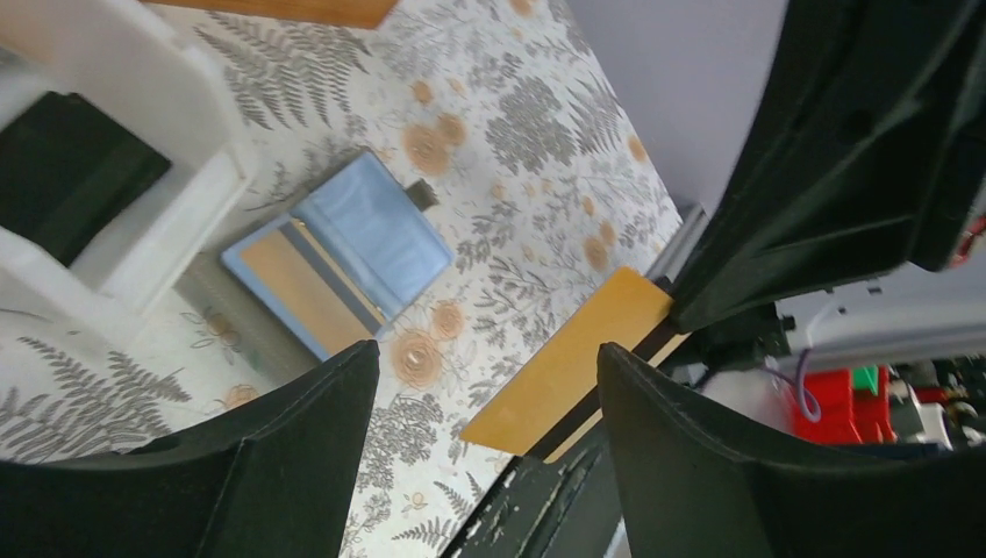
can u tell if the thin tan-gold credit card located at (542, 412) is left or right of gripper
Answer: Confirmed: right.
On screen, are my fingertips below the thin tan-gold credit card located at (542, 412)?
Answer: No.
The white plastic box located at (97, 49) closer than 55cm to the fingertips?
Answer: yes
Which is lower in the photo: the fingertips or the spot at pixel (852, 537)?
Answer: In the photo, the spot at pixel (852, 537) appears lower than the fingertips.
